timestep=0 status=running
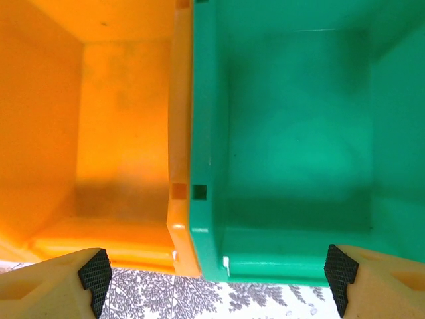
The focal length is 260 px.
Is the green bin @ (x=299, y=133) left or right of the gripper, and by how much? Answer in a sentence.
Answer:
The left-right offset of the green bin @ (x=299, y=133) with respect to the end effector is 6.0 cm to the right.
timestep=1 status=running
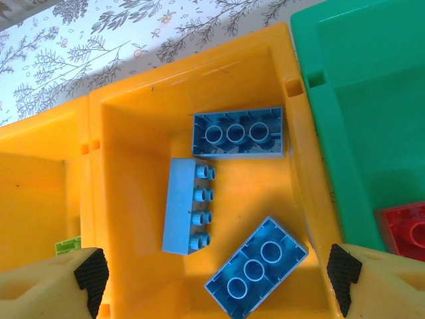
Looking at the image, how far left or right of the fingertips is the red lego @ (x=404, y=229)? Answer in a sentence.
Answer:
Compared with the fingertips, the red lego @ (x=404, y=229) sits off to the side by 9.9 cm to the right.
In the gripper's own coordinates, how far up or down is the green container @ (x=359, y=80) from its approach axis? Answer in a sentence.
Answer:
Measured in the wrist cam image, the green container @ (x=359, y=80)'s vertical distance from the end effector's aim line is 4.6 cm up.
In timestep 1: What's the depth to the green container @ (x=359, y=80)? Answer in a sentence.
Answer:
The depth at the green container @ (x=359, y=80) is 17.3 cm.
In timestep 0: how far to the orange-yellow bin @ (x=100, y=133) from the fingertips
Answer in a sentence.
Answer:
The separation between the fingertips and the orange-yellow bin @ (x=100, y=133) measures 15.4 cm.
